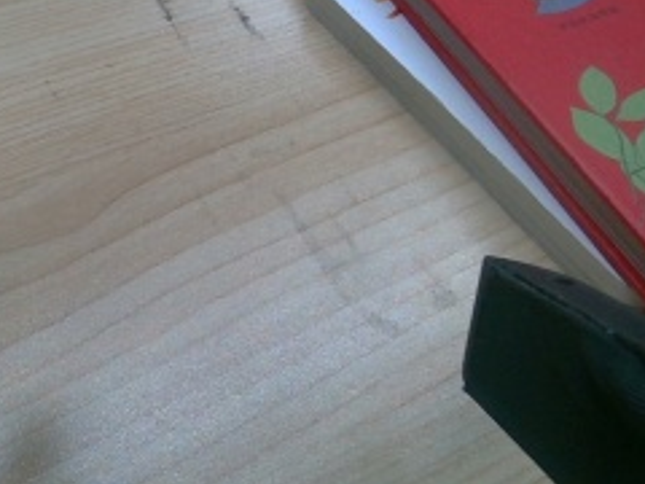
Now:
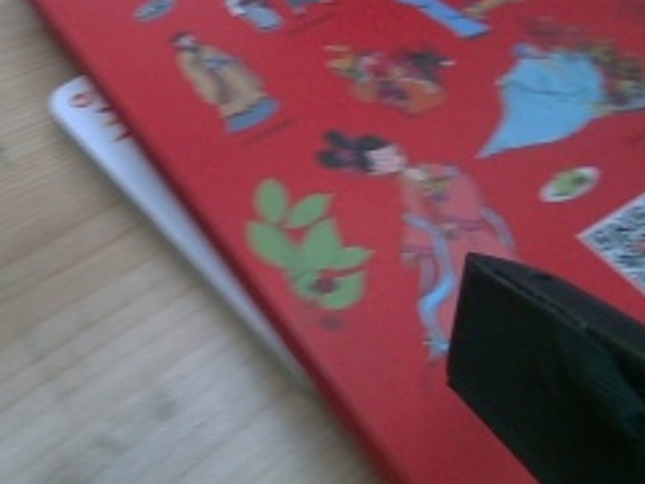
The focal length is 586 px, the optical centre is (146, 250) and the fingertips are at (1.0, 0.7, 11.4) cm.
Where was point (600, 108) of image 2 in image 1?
out of view
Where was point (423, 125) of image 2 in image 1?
out of view
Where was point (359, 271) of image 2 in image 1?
out of view
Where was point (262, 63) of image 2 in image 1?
out of view
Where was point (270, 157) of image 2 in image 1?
[591, 44]
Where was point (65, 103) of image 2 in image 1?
out of view
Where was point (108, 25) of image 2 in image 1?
out of view
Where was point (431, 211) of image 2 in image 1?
out of view
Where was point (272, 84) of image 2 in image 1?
out of view
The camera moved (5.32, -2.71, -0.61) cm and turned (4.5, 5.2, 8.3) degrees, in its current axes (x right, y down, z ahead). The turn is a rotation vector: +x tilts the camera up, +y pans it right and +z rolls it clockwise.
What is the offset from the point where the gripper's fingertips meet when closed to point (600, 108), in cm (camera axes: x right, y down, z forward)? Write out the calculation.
Match in image 1: out of view, so can't triangulate
Estimated depth: about 16.2 cm
Right of the camera: about 12.7 cm
Down from the camera: about -4.0 cm
Offset = (right, down, depth) - fingertips = (12.7, -4.0, 16.2) - (1.0, 0.7, 11.4) = (11.7, -4.7, 4.8) cm
Between the fingers? no
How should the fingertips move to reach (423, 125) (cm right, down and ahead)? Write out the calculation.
Match in image 1: out of view, so can't triangulate
Estimated depth: about 16.2 cm
Right of the camera = (x - centre x) * depth / focal length = (423 - 146) * 16.2 / 586 = 7.7 cm
Down from the camera = (y - centre y) * depth / focal length = (125 - 250) * 16.2 / 586 = -3.5 cm
Offset = (right, down, depth) - fingertips = (7.7, -3.5, 16.2) - (1.0, 0.7, 11.4) = (6.7, -4.2, 4.8) cm
Between the fingers? no
